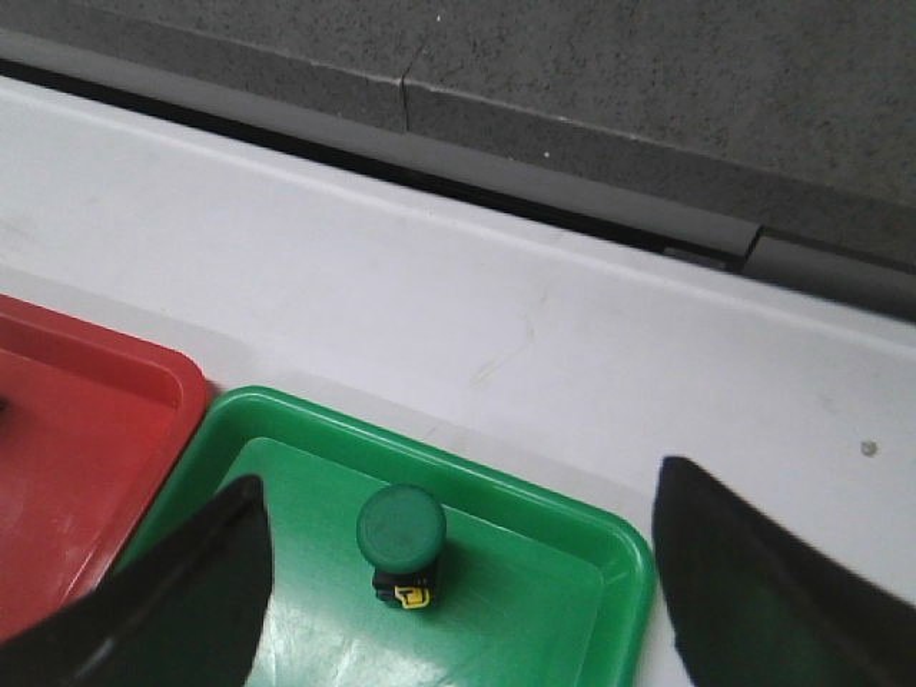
the green button at pixel [402, 521] left-right relation to gripper: left
forward reach from the fingertips to the green button at pixel [402, 521] (cm): 15.4
Image vertical correction to aim the gripper at the green button at pixel [402, 521]: down
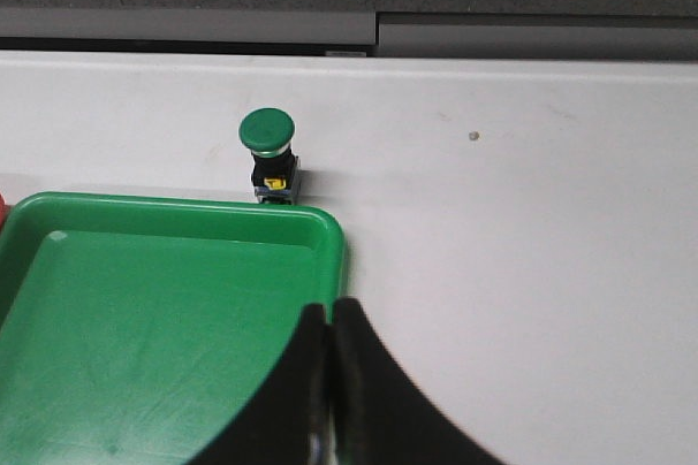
the green button at pixel [266, 129] left-right relation to gripper: left
forward reach from the fingertips to the green button at pixel [266, 129] (cm): 27.9
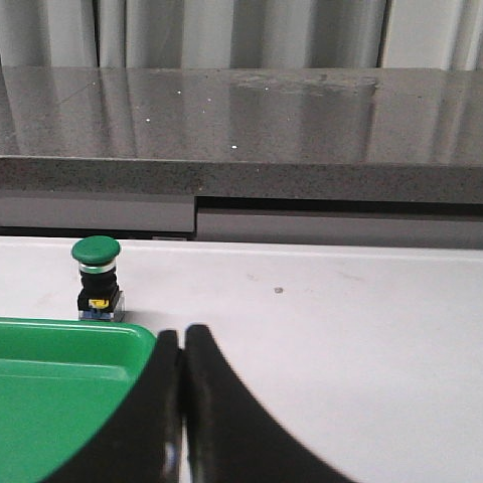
the green button at pixel [94, 251] left-right relation to gripper: left
forward reach from the fingertips to the green button at pixel [94, 251] (cm): 25.5
